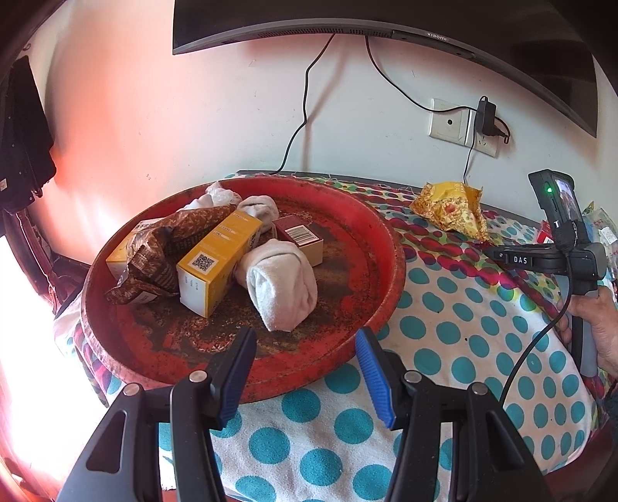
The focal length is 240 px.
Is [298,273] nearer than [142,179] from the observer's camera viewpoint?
Yes

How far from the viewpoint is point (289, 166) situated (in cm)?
50.0

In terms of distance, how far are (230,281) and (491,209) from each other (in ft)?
1.796

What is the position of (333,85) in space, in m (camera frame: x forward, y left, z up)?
(0.368, -0.055, 0.357)

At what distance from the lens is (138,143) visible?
507mm

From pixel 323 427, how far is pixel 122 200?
930 mm

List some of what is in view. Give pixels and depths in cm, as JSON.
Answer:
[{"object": "red tray", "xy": [390, 247], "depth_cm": 21.4}]

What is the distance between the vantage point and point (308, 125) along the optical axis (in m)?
0.434

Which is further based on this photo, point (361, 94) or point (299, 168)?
point (299, 168)

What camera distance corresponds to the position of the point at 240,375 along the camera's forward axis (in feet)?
0.278

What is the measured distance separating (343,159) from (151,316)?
454mm

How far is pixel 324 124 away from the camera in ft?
1.398

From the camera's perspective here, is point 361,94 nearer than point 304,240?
No

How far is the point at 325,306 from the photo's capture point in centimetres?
20.1

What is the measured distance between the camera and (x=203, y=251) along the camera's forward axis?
0.167 metres

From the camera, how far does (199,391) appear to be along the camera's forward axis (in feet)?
0.216

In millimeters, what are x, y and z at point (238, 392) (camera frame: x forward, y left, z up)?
(79, 26, -49)

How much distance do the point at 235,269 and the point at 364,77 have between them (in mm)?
437
